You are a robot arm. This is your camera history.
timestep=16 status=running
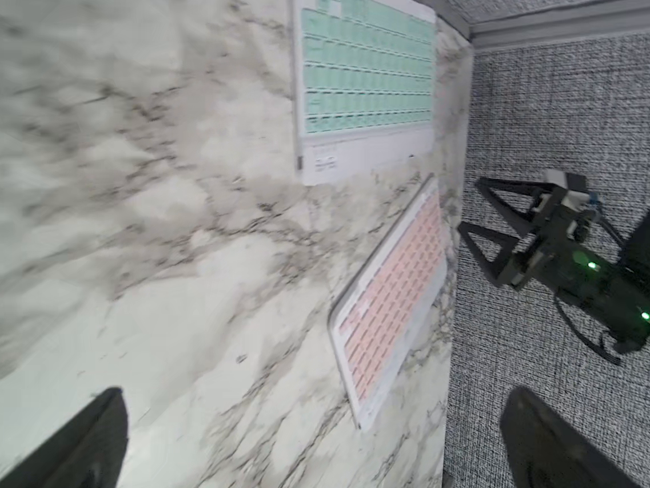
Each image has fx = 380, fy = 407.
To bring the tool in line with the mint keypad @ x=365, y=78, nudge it right.
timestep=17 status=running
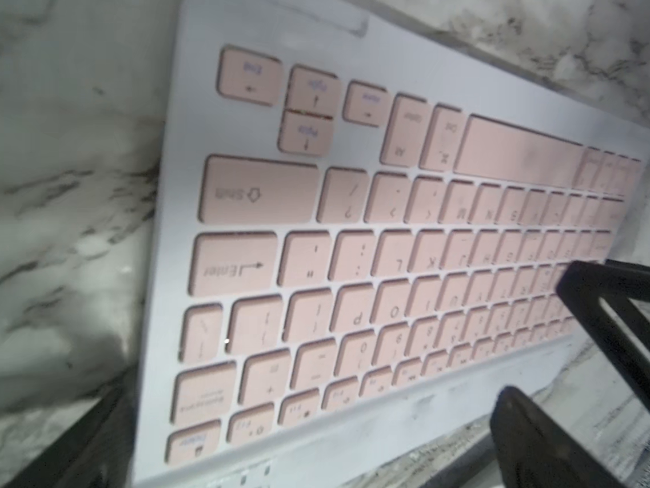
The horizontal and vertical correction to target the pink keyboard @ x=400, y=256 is 0.030m to the right and 0.012m up.
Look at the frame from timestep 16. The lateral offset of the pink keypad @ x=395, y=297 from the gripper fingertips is 0.095m to the right.
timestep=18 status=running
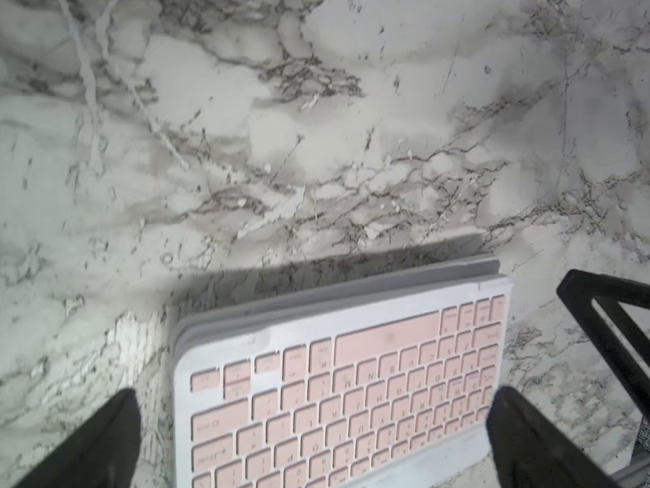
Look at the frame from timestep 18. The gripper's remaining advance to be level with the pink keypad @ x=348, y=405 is 0.098m.
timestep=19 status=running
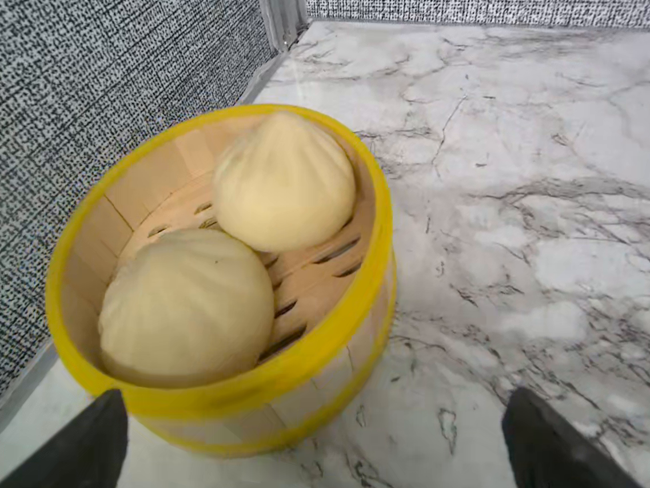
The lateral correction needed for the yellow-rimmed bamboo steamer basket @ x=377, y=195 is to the right.
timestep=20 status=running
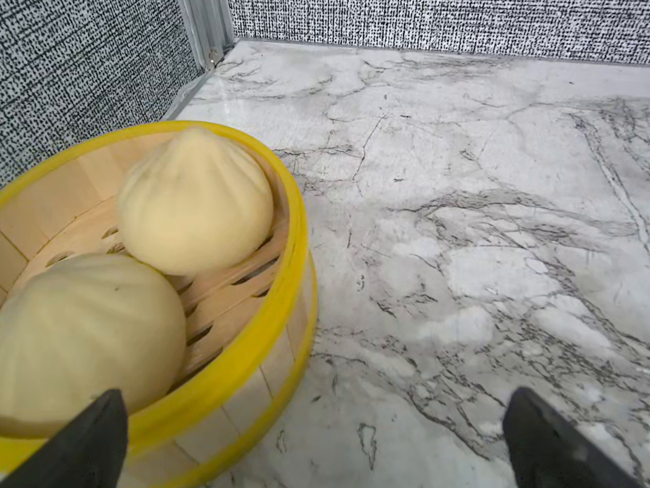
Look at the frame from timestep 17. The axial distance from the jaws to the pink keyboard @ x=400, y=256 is 0.043m.
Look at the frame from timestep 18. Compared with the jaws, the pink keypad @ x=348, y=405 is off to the right.
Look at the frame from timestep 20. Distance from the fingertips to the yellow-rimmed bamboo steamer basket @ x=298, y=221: 0.074m.
